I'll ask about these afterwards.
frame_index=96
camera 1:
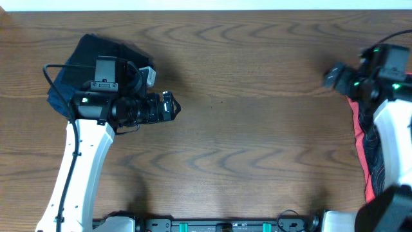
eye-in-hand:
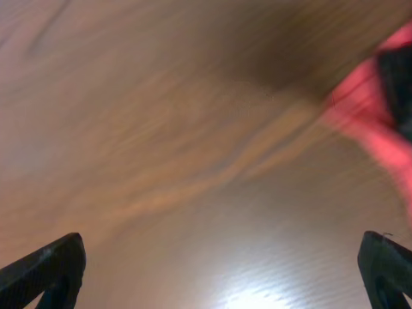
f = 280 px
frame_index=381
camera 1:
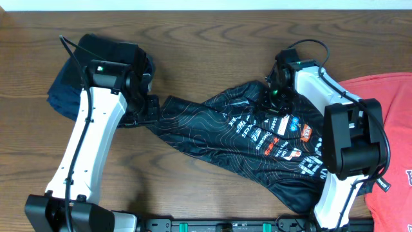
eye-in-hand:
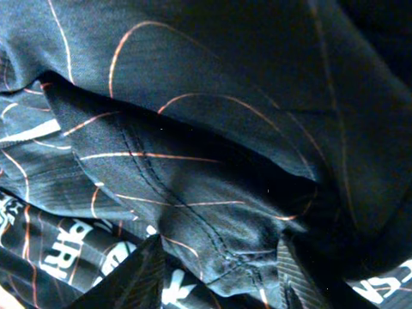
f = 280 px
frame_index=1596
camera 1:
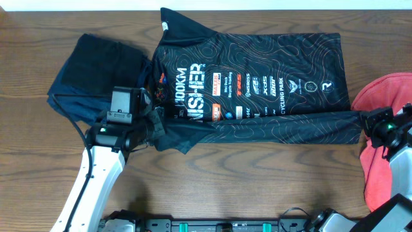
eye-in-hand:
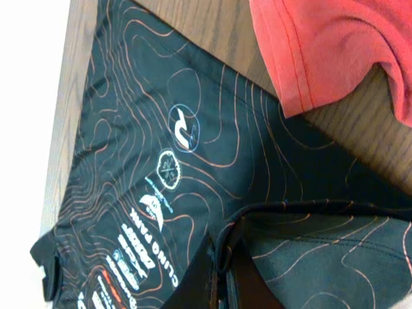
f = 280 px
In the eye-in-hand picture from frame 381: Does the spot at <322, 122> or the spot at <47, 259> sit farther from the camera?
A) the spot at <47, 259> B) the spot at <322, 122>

A) the spot at <47, 259>

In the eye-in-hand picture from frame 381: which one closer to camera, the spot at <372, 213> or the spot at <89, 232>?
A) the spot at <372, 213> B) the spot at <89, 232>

A) the spot at <372, 213>

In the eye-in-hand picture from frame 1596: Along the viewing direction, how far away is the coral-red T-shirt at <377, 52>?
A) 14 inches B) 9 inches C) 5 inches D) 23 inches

C) 5 inches

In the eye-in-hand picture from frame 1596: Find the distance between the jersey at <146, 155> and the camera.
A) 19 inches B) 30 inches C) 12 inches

C) 12 inches

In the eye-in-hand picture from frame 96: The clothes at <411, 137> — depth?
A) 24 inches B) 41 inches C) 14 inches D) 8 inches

D) 8 inches

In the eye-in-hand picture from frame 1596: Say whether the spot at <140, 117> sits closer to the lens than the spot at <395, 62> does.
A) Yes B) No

B) No

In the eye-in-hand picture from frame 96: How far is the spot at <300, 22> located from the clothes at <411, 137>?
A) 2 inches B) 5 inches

B) 5 inches

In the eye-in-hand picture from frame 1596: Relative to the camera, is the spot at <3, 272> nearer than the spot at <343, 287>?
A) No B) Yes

A) No

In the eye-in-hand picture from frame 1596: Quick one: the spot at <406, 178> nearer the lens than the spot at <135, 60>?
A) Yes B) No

A) Yes

